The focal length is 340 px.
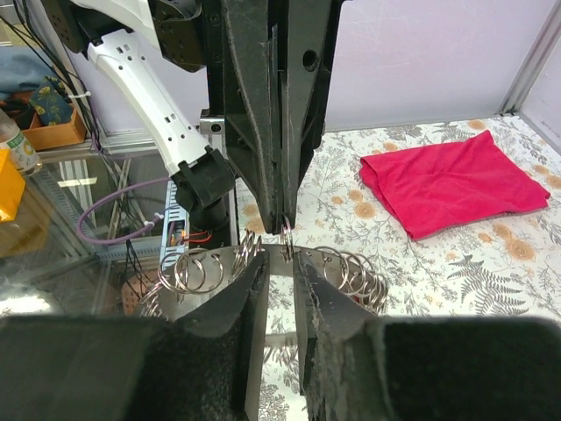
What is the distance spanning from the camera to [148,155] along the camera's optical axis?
753mm

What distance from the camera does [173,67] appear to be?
70.6cm

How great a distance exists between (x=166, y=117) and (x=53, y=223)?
0.330m

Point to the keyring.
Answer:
(200,301)

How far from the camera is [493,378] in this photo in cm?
3.1

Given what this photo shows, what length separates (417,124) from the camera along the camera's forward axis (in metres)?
0.811

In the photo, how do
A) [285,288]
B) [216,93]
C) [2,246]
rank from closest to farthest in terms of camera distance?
[216,93] → [285,288] → [2,246]

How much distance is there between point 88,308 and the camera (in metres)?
0.510

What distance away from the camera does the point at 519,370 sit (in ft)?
0.102

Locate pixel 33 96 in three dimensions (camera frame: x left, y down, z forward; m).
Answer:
(0.558, -0.264, 0.757)

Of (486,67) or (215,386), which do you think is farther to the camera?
(486,67)

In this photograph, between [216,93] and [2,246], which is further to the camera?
[2,246]

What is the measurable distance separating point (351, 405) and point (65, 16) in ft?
1.696

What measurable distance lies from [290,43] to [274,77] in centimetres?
1.6

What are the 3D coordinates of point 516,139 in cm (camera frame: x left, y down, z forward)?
(-53.1, -17.2, 77.3)

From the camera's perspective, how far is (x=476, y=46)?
755mm

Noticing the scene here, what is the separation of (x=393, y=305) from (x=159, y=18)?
1.508 ft

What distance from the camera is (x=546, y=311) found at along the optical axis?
0.501 metres
